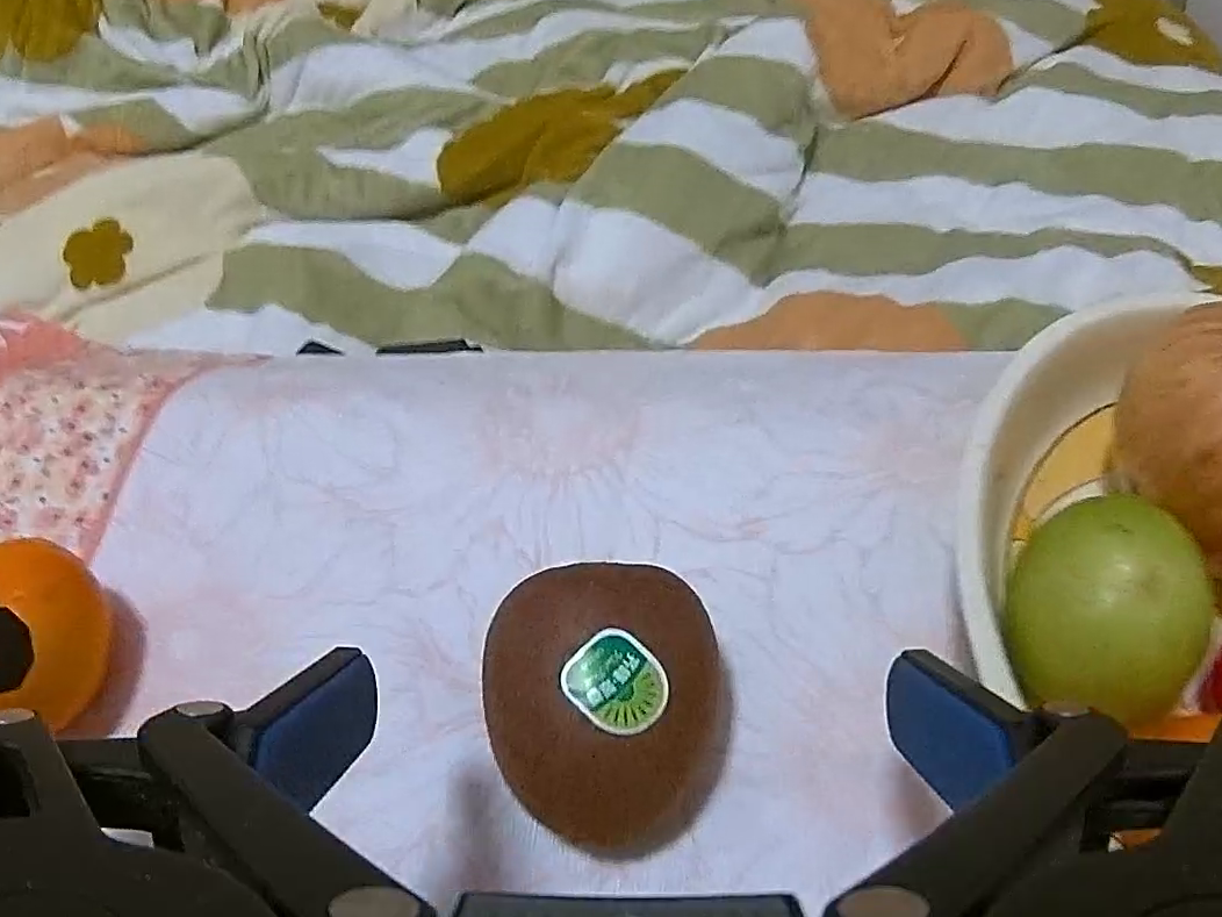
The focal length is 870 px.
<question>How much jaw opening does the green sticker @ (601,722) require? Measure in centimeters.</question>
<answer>2.1 cm</answer>
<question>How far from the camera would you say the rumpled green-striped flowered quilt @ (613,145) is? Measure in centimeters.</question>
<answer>57.0 cm</answer>
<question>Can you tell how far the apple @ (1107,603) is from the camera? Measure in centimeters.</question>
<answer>15.9 cm</answer>
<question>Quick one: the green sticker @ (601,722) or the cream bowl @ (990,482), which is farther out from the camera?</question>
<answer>The cream bowl</answer>
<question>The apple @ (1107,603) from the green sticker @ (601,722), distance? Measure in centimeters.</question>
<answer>10.7 cm</answer>
